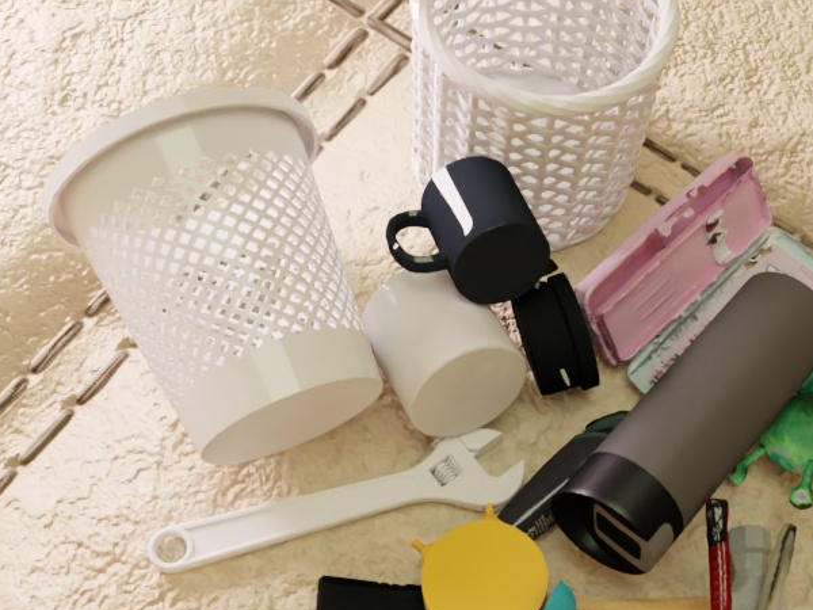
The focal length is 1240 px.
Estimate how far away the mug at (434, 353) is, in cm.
90.9
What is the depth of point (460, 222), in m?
0.834
